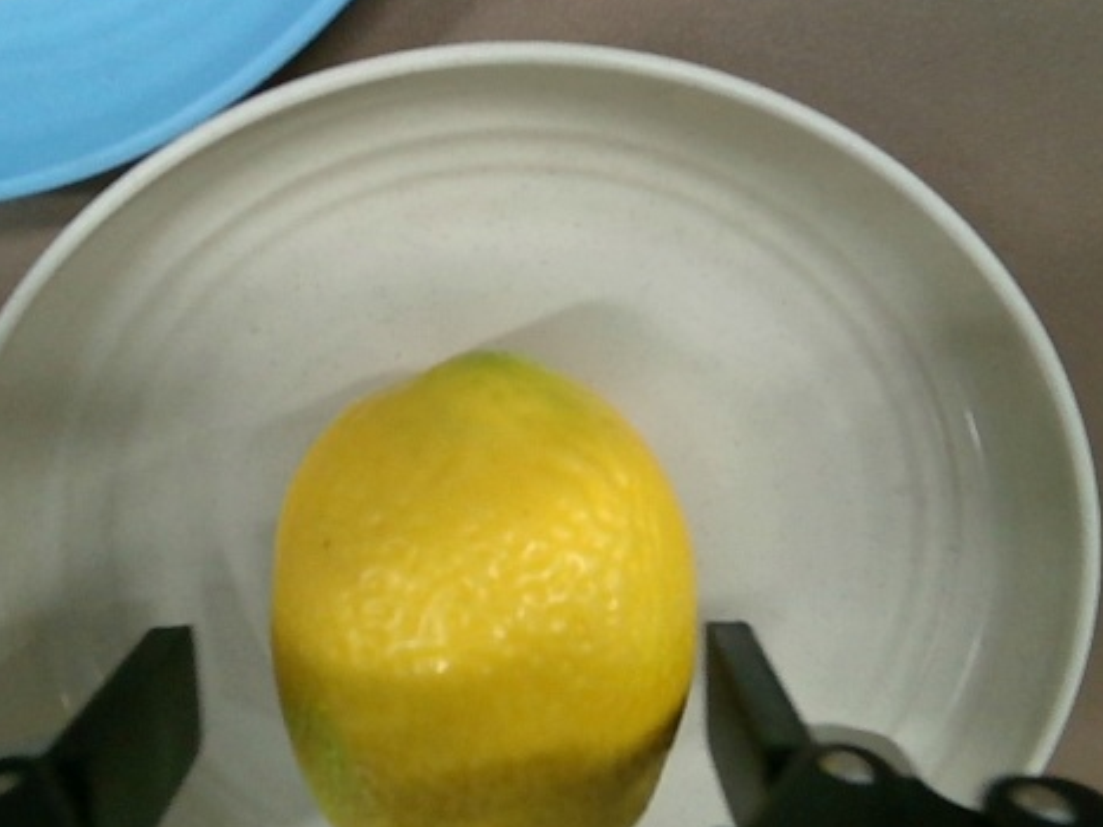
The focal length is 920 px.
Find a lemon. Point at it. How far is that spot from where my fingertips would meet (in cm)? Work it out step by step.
Where the fingertips would meet: at (453, 641), depth ≈ 16.4 cm
Lemon: at (487, 601), depth ≈ 12.0 cm
Ahead = object depth − fingertip depth = 12.0 − 16.4 = -4.4 cm
Right of the fingertips ≈ 0.7 cm
Down from the fingertips ≈ -2.1 cm
Distance = √(ahead² + right² + down²) = √((-4.4)² + 0.7² + (-2.1)²) = 4.9 cm
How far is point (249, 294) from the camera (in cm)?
15.0
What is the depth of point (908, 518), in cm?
16.0
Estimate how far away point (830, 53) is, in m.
0.147
